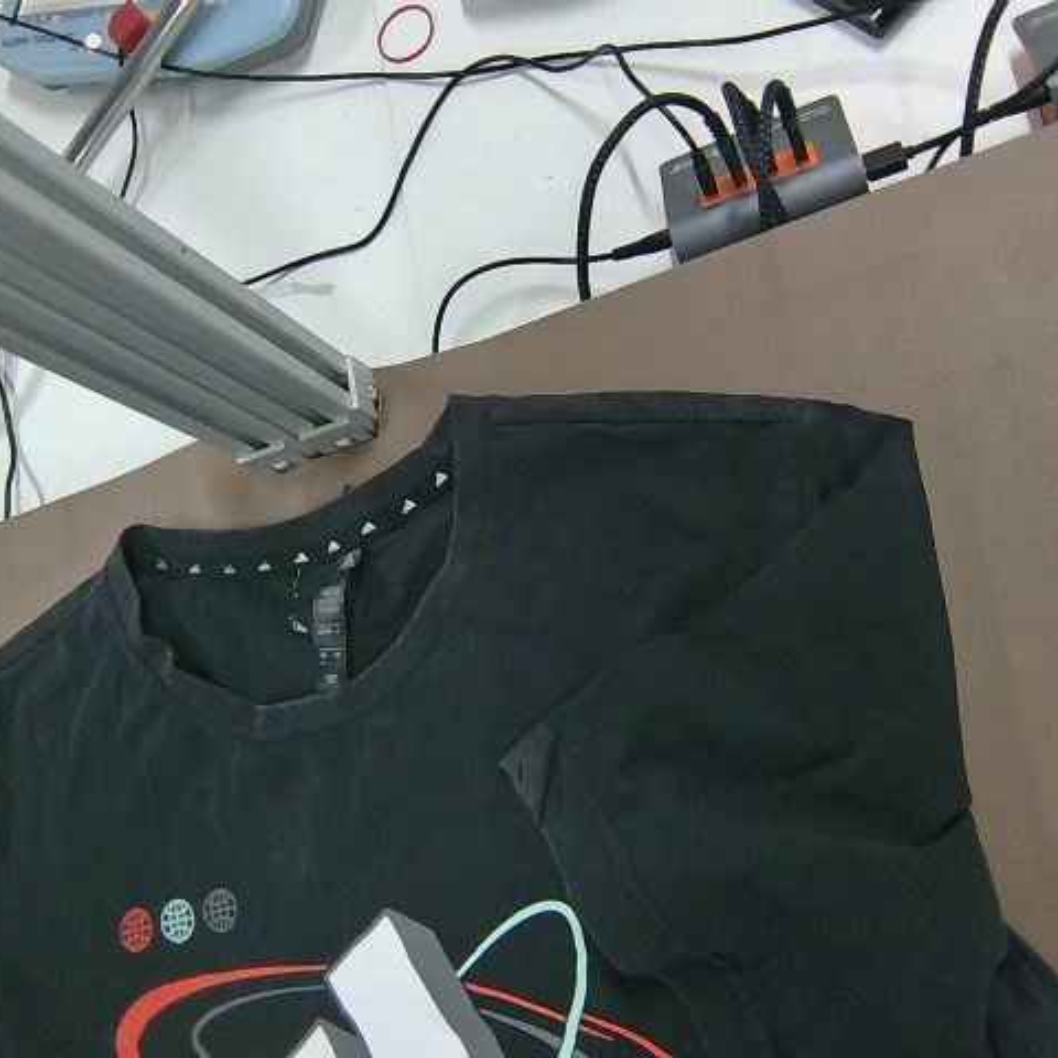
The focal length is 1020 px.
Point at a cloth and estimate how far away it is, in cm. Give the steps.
Location: (609, 660)
Edge pixels: (466, 400), (466, 986)
Size in pixels = 986 − 400 = 586 px
Actual size ≈ 22.9 cm
Distance = focal length × actual size / size in pixels = 1020 × 22.9 / 586 = 39.9 cm
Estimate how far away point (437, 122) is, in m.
0.627
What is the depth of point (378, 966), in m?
0.396
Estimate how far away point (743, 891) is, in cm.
32.6
